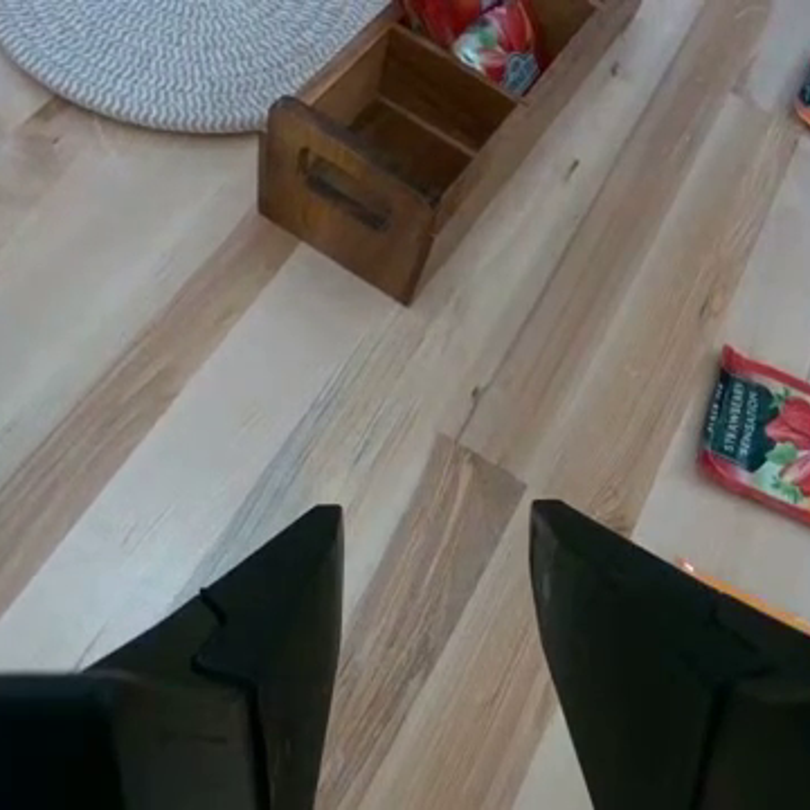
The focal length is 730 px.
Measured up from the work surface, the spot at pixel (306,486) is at 0.0 cm.
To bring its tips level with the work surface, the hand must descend 15.5 cm.
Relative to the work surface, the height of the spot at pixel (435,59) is 4.1 cm.
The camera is 26.1 cm above the work surface.
